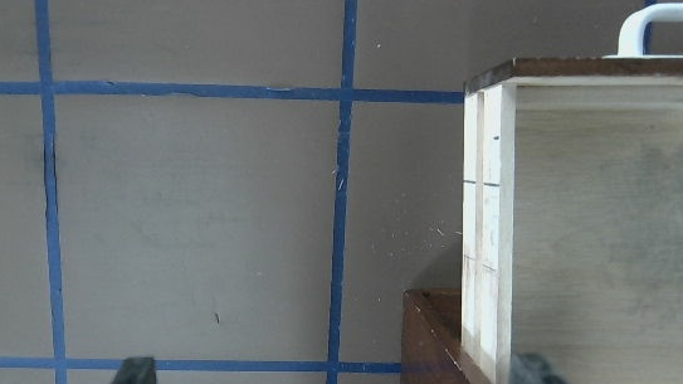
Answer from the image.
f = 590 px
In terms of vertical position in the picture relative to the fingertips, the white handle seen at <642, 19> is further up.
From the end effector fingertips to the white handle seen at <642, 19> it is 29.5 cm.
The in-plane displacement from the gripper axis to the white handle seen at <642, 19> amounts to 18.2 cm right and 11.3 cm up.
